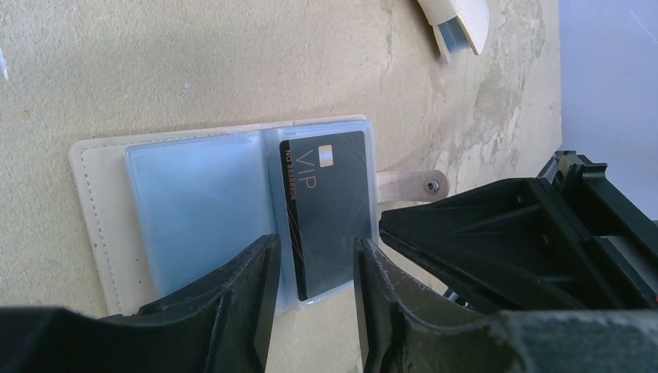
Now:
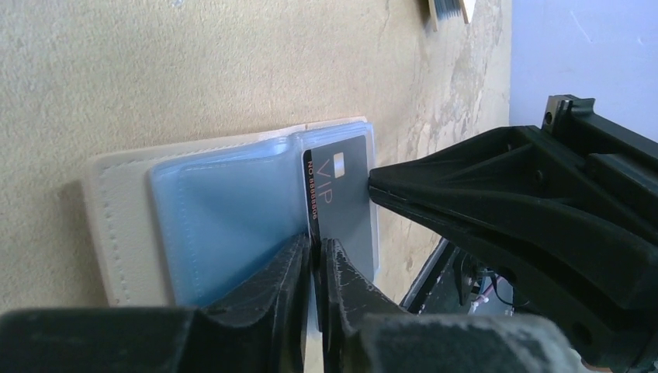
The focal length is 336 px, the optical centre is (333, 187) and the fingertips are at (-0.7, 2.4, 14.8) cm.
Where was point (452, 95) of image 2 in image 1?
[477, 118]
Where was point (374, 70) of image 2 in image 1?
[376, 111]
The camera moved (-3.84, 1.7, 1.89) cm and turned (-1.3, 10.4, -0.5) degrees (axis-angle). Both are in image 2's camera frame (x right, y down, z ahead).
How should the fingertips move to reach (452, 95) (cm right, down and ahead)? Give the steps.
Same point in image 1: (477, 118)
Lens distortion: small
Corrected for the turn = (477, 118) rotated by (1.3, -10.4, 0.5) degrees = (410, 115)
Disparity in x = 410 - 452 = -42 px
Pixels from centre = 410 - 333 = 77 px
Depth = (focal length * move right - pixels from centre * move ahead) / disparity = (336 * (-3.84) - 77 * 1.89) / (-42) = (-1290.24 - 145.53) / (-42) = -1435.77 / (-42) = 34.2 cm
Right of the camera ≈ 12.3 cm
Down from the camera ≈ -9.5 cm
From the fingertips = (right, down, depth) - fingertips = (12.3, -9.5, 34.2) - (-0.7, 2.4, 14.8) = (13.0, -11.9, 19.4) cm
Would the fingertips close on that exact spot? no
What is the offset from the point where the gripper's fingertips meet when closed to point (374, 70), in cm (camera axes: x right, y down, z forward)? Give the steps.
Same point in image 1: (376, 111)
Lens distortion: small
Corrected for the turn = (376, 111) rotated by (1.3, -10.4, 0.5) degrees = (316, 104)
Disparity in x = 316 - 374 = -58 px
Pixels from centre = 316 - 333 = -17 px
Depth = (focal length * move right - pixels from centre * move ahead) / disparity = (336 * (-3.84) - (-17) * 1.89) / (-58) = (-1290.24 - (-32.13)) / (-58) = -1258.11 / (-58) = 21.7 cm
Right of the camera = (x - centre x) * depth / focal length = (374 - 333) * 21.7 / 336 = 2.6 cm
Down from the camera = (y - centre y) * depth / focal length = (70 - 187) * 21.7 / 336 = -7.6 cm
From the fingertips = (right, down, depth) - fingertips = (2.6, -7.6, 21.7) - (-0.7, 2.4, 14.8) = (3.3, -10.0, 6.9) cm
Would the fingertips close on that exact spot? no
